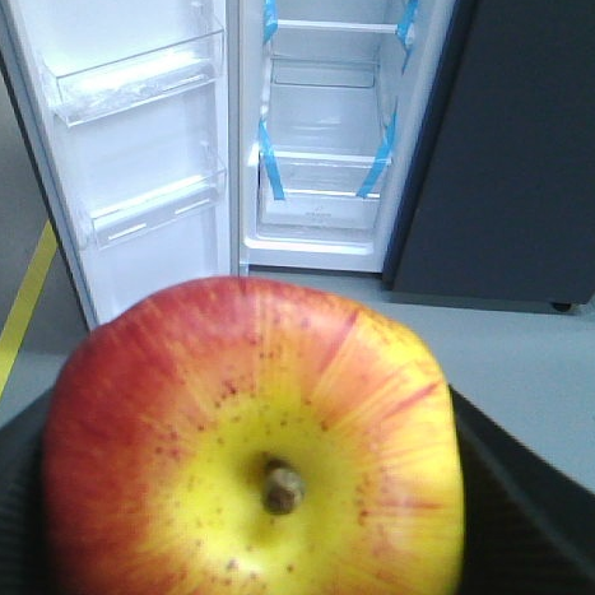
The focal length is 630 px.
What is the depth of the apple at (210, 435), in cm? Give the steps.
Real size ~ 6.0 cm
Endpoints: (45, 435), (455, 435)
Size in pixels = 455 - 45 = 410 px
Distance = focal length * real size / size in pixels = 630 * 6.0 / 410 = 9.2 cm
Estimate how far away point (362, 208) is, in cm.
150.0
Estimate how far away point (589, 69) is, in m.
1.061
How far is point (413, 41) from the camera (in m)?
1.230
